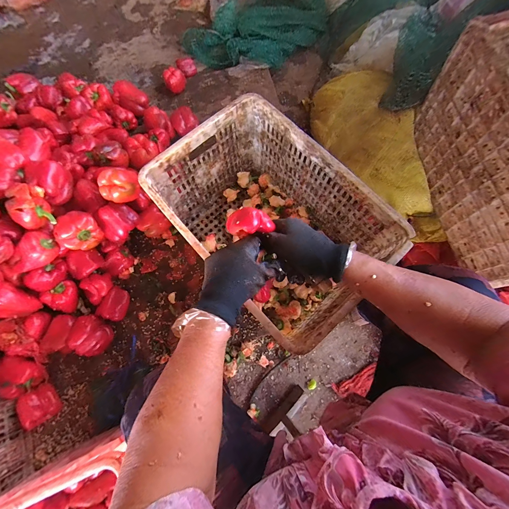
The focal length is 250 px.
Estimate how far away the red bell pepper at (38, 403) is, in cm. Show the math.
Edges: (18, 417), (58, 394)
Actual size ≈ 12.2 cm
Apparent size = sqrt((58 - 18)^2 + (417 - 394)^2) = 46 px
Depth = focal length * actual size / apparent size = 250 * 12.2 / 46 = 66.3 cm
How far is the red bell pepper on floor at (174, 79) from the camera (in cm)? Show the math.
Edges: (174, 67), (174, 94)
Actual size ≈ 10.6 cm
Apparent size = 94 - 67 = 27 px
Depth = focal length * actual size / apparent size = 250 * 10.6 / 27 = 98.1 cm
